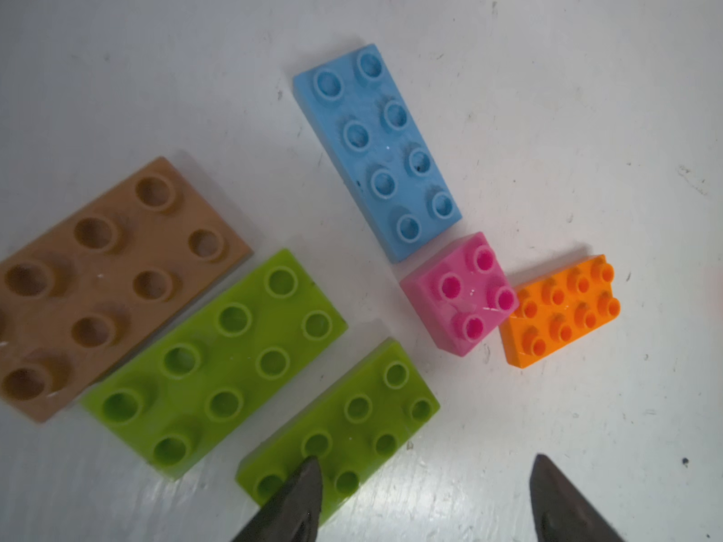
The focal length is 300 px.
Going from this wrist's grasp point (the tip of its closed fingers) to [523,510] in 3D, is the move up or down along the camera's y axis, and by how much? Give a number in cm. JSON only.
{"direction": "down", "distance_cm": 5.0}

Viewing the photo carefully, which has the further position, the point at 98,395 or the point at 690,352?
the point at 690,352

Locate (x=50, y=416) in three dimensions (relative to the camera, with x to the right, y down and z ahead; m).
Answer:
(-0.076, 0.034, 0.086)

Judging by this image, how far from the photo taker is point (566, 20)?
140mm

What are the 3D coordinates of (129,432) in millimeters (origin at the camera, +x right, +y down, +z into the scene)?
(-60, 40, 88)

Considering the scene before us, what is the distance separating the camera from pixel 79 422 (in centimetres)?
9.6

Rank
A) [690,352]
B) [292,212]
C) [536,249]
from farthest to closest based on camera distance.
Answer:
[690,352], [536,249], [292,212]

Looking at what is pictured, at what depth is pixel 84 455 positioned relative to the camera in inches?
3.75

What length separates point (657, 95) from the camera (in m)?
0.153

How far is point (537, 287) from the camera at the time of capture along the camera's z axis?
121mm

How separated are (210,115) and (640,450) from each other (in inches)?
9.84

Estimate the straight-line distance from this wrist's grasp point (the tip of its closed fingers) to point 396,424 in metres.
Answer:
0.014

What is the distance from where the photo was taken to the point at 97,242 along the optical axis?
0.297 ft

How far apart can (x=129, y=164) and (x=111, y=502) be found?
0.299 feet

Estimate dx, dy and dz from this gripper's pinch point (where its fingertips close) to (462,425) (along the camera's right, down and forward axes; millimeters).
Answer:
(29, 6, 30)

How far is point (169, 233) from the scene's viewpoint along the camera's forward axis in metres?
0.093

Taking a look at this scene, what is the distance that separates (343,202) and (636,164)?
16.3 cm

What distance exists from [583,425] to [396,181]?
0.145 metres

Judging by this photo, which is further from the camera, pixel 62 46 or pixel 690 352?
pixel 690 352

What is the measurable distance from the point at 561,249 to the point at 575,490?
104 mm

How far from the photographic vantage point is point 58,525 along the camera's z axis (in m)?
0.094

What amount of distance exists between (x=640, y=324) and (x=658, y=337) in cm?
1.8

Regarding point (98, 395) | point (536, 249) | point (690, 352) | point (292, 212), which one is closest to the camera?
point (98, 395)

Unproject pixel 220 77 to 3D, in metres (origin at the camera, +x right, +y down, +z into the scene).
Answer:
(-0.043, -0.057, 0.108)

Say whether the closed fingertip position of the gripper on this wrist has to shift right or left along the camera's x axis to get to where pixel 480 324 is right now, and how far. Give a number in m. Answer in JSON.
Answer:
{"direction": "right", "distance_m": 0.028}

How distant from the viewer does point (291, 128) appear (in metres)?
0.111

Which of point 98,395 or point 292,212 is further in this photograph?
point 292,212
